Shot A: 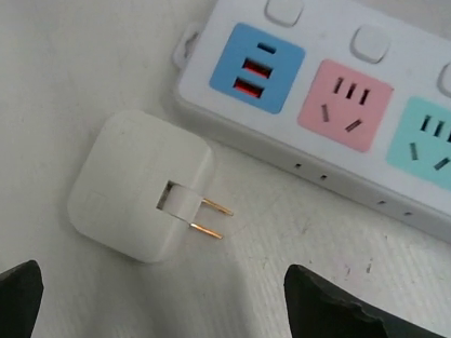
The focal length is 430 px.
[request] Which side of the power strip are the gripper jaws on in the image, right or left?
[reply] Left.
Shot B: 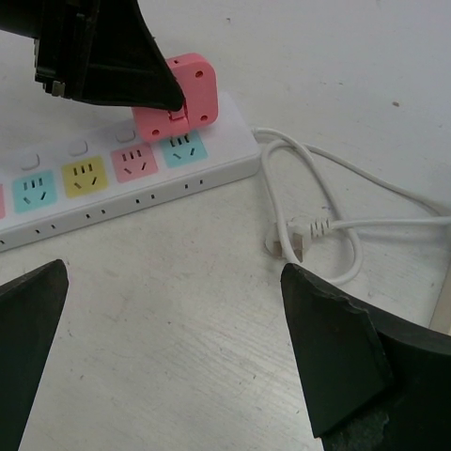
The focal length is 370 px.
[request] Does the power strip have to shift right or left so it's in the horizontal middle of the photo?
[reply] Right.
